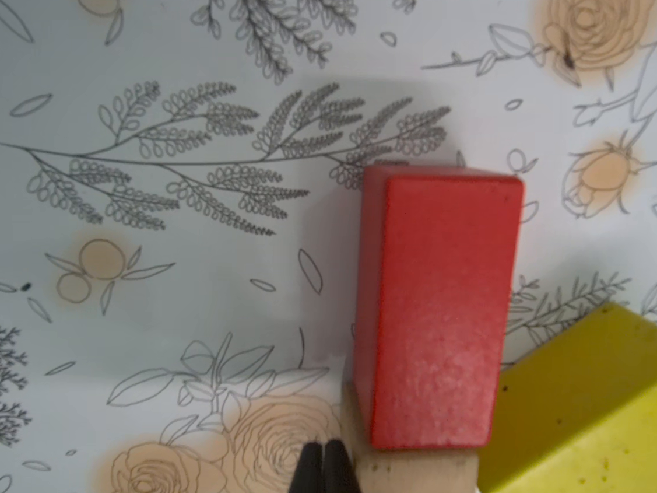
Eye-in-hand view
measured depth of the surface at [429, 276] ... 81 mm.
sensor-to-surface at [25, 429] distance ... 114 mm.
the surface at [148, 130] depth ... 97 mm.
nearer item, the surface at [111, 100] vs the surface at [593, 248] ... The surface at [111, 100].
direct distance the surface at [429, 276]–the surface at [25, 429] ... 122 mm.
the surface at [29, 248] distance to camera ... 101 mm.
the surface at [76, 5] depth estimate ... 89 mm.
